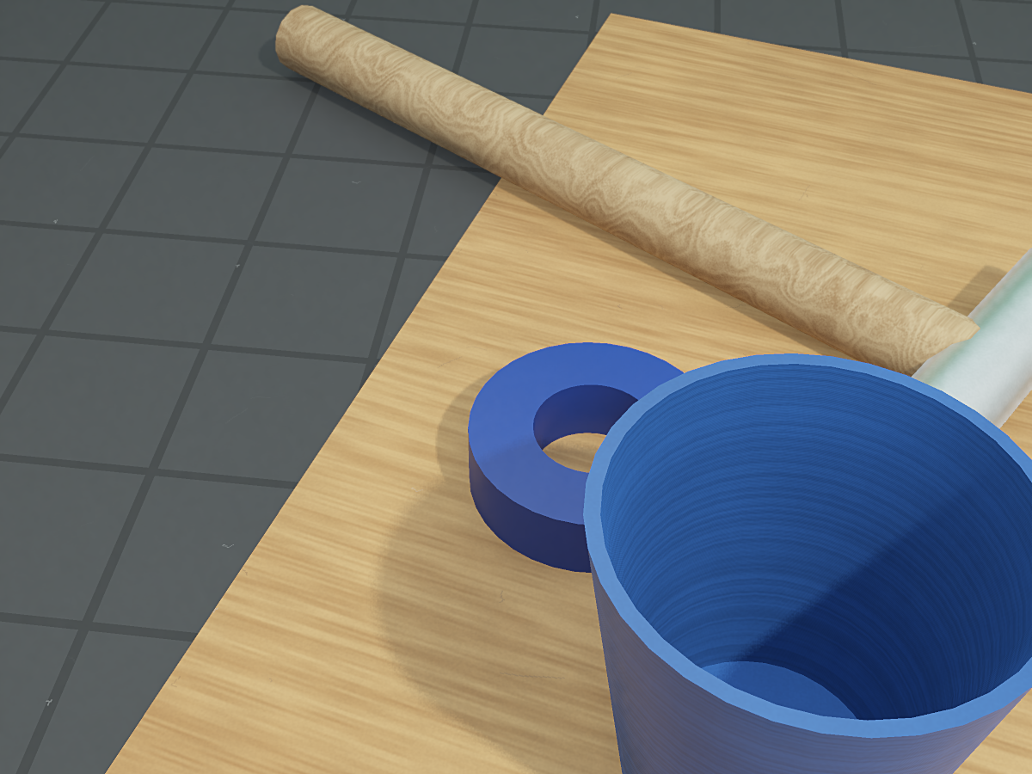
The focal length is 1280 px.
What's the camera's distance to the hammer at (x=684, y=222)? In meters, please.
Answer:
0.392
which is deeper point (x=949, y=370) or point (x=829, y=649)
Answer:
point (x=949, y=370)
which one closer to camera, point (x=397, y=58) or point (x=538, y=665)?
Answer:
point (x=538, y=665)
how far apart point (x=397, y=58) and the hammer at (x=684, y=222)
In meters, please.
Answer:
0.130
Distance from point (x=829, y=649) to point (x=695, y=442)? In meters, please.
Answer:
0.068
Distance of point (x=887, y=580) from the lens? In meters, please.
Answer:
0.270
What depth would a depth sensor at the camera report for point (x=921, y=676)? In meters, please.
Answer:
0.265
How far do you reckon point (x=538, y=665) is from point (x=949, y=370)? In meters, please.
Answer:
0.136
